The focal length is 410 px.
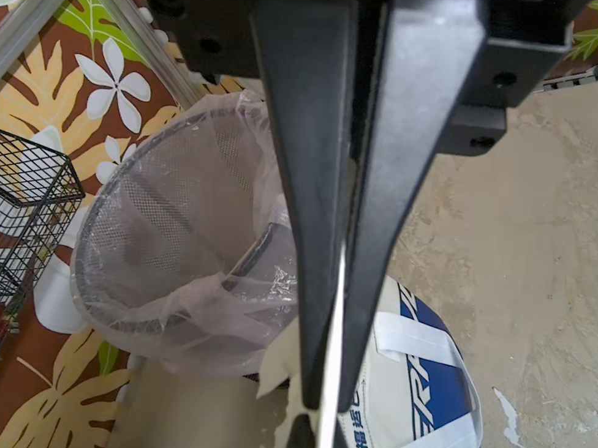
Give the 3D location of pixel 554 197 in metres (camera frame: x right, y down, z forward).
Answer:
(0.334, -0.033, 0.524)

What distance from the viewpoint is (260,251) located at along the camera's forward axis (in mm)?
328

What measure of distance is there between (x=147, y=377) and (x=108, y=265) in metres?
0.282

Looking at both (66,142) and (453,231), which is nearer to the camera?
(453,231)

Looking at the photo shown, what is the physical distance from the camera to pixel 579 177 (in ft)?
1.720

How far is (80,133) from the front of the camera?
0.634 meters

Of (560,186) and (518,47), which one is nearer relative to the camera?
(518,47)

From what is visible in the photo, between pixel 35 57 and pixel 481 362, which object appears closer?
pixel 481 362

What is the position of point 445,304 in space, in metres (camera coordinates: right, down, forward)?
(0.184, 0.094, 0.512)

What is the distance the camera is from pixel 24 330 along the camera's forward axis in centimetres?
54.8

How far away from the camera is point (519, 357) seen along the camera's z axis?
1.473 feet

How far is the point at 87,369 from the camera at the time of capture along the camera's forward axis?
0.624 metres

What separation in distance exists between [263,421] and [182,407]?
0.133 meters

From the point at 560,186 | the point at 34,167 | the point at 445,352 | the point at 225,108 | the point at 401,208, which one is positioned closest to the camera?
the point at 401,208

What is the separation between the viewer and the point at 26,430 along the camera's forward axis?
1.783ft

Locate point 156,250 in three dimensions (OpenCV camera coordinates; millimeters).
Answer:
(-169, 28, 503)

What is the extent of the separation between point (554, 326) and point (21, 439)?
0.650m

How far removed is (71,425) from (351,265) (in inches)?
25.96

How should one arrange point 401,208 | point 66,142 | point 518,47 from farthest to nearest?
point 66,142 → point 518,47 → point 401,208

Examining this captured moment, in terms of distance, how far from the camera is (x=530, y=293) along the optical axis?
18.79 inches

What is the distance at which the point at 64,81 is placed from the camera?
61.5 centimetres

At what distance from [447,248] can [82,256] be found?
43.4 centimetres

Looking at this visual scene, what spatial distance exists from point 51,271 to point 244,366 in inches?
14.04
